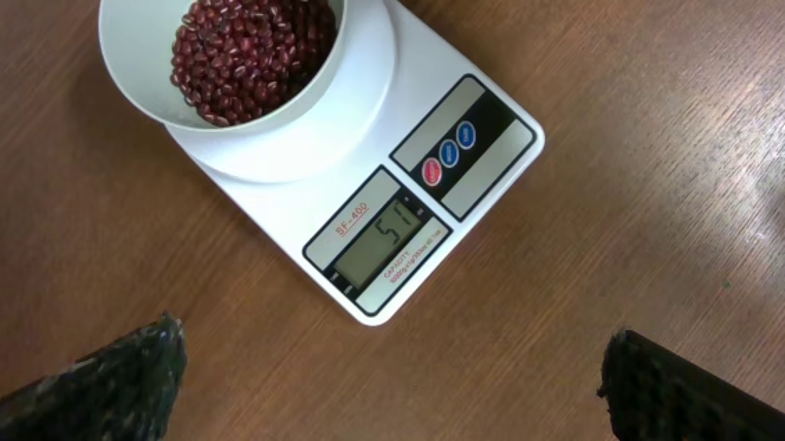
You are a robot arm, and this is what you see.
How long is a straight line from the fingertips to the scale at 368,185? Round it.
17 cm
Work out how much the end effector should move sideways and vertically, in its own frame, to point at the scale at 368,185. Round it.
2 cm left, then 4 cm down
